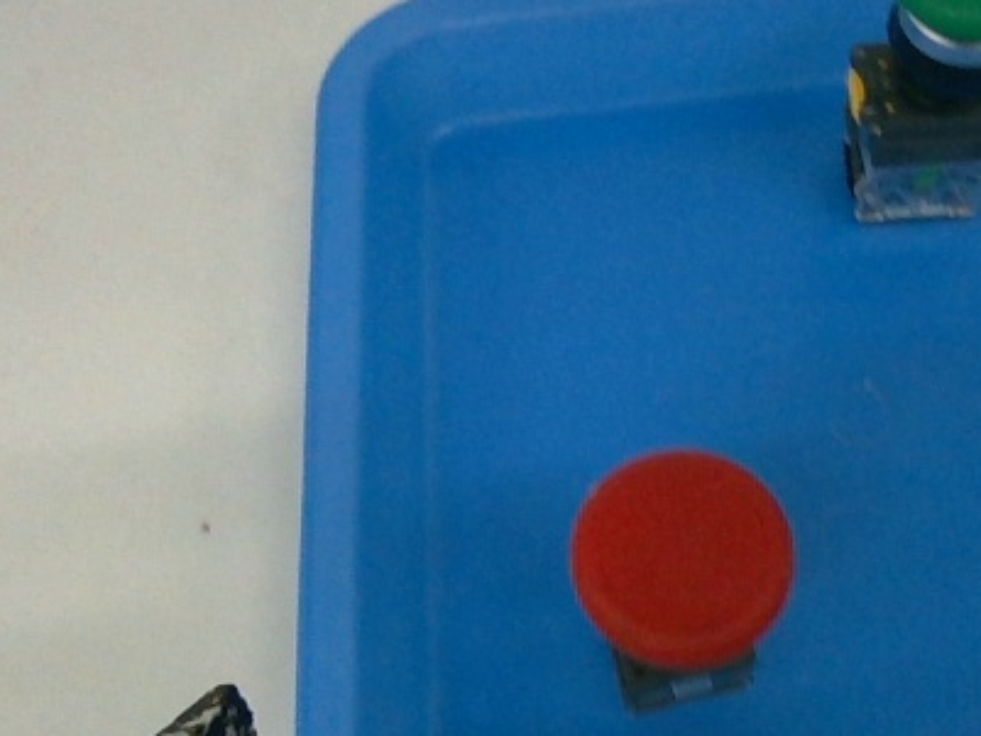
Q1. The red button: which way does the shallow blue tray @ (365, 372) have to move to get there, right or left?
A1. right

Q2. is the shallow blue tray @ (365, 372) down or up from the red button in the photo? one word answer
A2. up

